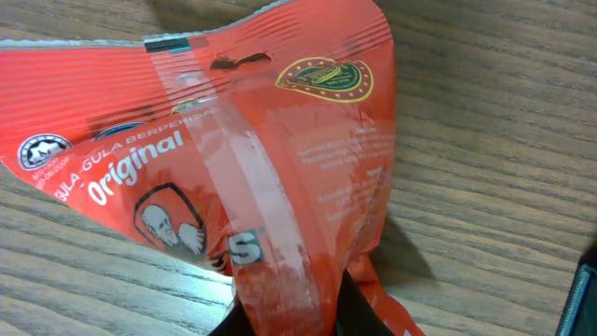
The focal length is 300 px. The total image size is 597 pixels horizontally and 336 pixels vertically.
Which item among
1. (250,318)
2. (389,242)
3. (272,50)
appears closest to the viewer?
(250,318)

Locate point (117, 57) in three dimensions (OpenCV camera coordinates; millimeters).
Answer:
(-67, -40, 108)

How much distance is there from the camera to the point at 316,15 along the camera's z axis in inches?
4.17

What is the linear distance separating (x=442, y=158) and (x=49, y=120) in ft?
0.479

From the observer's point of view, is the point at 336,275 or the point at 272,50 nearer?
the point at 336,275

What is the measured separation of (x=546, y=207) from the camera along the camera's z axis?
4.94 inches

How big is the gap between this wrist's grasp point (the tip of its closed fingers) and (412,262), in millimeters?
62

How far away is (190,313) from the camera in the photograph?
0.139 m

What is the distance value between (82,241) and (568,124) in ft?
0.686

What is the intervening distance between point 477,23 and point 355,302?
0.109m

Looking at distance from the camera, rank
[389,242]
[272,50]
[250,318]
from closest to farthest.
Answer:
1. [250,318]
2. [272,50]
3. [389,242]

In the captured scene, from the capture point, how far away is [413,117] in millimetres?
119

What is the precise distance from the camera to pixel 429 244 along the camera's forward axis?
0.426 ft

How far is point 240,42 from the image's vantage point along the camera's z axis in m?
0.109

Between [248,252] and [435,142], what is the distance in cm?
9.0

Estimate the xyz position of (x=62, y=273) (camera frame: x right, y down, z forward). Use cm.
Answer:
(-10.9, 4.7, 13.6)

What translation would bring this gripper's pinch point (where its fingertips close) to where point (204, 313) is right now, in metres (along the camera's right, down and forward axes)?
(-0.044, 0.033, 0.043)

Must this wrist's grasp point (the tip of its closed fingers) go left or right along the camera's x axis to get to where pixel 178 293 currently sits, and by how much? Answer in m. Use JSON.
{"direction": "left", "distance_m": 0.055}

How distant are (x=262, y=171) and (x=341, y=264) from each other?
2.9 cm

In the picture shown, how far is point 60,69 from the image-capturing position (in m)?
0.106

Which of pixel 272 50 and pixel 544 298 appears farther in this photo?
pixel 544 298

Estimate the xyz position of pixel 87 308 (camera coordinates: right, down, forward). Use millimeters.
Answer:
(-100, 65, 139)

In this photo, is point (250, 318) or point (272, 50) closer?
point (250, 318)

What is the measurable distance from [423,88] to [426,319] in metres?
0.102

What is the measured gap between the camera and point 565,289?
0.133 m

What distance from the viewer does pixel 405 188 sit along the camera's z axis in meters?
0.125

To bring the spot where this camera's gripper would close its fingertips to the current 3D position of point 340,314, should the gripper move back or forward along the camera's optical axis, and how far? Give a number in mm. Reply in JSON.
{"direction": "back", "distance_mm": 32}
